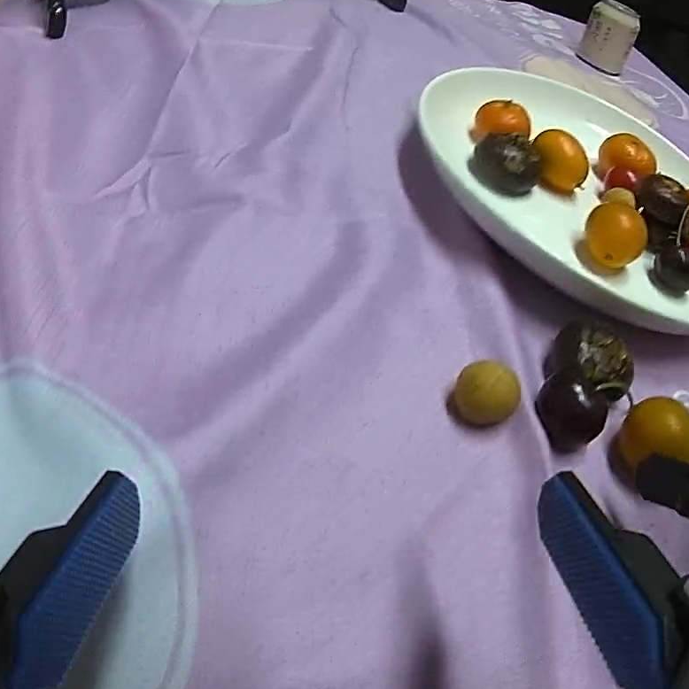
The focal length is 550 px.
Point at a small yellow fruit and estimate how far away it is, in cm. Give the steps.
Pixel: (485, 393)
Edges: (468, 428), (503, 363)
Apparent size = √((503 − 468)² + (428 − 363)²) = 74 px
True size ≈ 2.7 cm
Distance = focal length × true size ÷ apparent size = 550 × 2.7 ÷ 74 = 20.1 cm
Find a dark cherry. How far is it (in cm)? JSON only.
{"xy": [572, 411], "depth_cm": 19.2}
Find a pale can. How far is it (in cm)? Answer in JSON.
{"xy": [607, 34], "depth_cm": 53.3}
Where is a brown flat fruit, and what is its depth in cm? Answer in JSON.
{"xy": [592, 353], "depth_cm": 21.1}
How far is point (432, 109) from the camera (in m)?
0.307
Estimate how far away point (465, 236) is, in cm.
27.3
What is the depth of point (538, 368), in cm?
22.5
